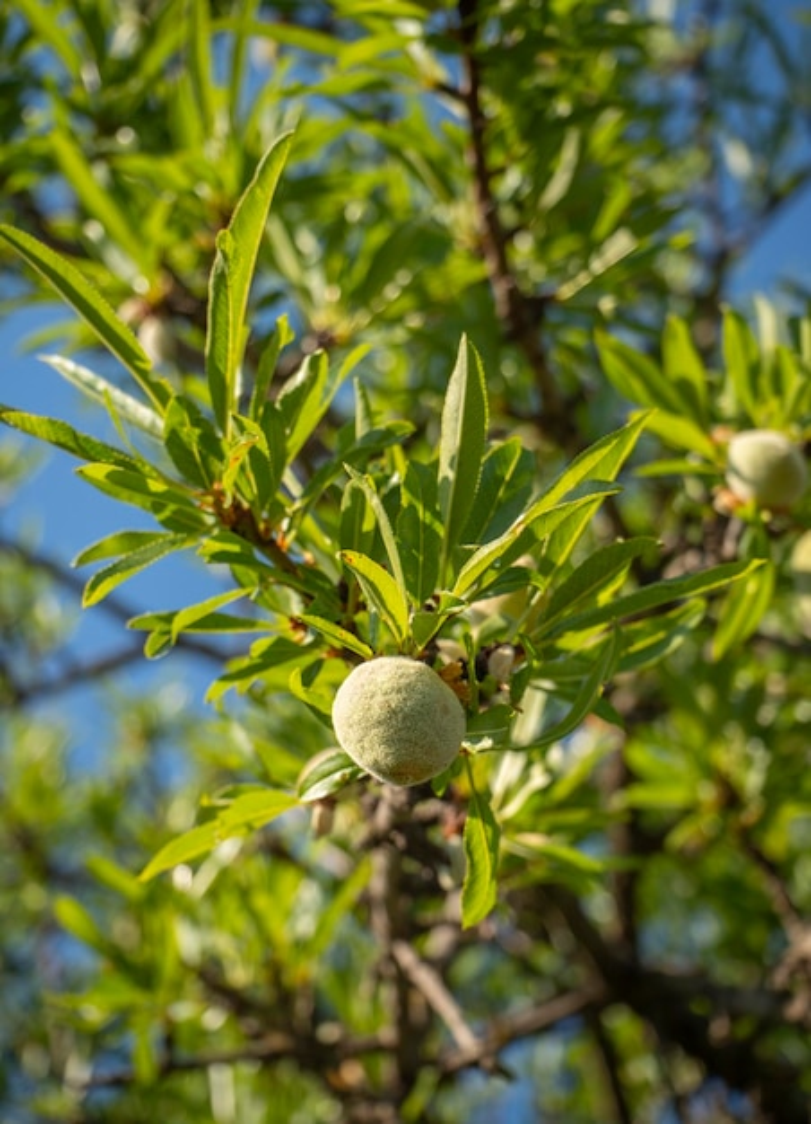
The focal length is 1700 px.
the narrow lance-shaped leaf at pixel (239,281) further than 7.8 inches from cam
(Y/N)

Y

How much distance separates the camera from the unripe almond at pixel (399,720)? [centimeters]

Estimated at 25.4 centimeters.

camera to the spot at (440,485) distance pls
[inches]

10.9 inches.

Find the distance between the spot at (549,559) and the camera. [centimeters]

Depth: 28.8 centimeters.

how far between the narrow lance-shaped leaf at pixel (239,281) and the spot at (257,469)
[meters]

0.032 meters

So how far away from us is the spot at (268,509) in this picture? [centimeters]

Roughly 30.0 centimeters.

